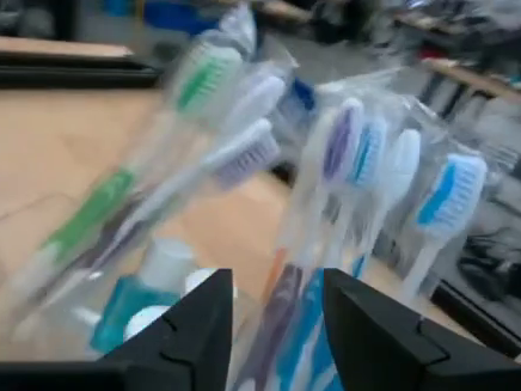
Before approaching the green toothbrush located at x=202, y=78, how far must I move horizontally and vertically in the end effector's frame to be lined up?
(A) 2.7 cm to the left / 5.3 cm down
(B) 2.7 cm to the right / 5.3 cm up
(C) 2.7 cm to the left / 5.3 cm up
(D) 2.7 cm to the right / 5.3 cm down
C
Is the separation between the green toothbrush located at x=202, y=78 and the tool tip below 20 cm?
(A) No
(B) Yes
B
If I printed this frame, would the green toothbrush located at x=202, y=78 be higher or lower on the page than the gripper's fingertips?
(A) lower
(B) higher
B
